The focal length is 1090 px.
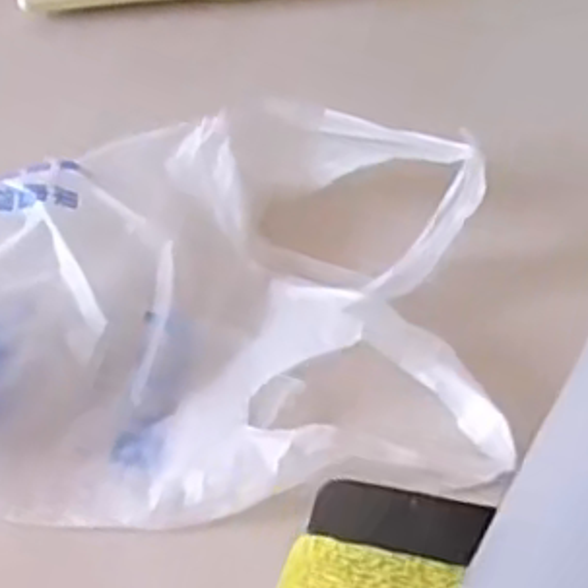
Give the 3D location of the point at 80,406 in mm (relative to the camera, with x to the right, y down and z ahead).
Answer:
(-66, 35, 337)

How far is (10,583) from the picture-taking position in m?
0.314

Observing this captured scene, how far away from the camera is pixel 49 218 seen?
0.359 metres

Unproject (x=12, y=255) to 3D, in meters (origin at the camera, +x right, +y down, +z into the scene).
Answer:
(-0.092, -0.013, 0.352)

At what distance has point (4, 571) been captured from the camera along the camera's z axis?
1.032ft

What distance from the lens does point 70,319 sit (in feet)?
1.137

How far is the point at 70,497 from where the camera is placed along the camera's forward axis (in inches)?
12.81

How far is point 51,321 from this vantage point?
344 millimetres

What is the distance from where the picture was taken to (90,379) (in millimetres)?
341

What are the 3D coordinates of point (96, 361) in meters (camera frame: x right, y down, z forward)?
(-0.063, 0.022, 0.344)

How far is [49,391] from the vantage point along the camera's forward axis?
1.101ft

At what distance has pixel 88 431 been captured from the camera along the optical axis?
1.097ft
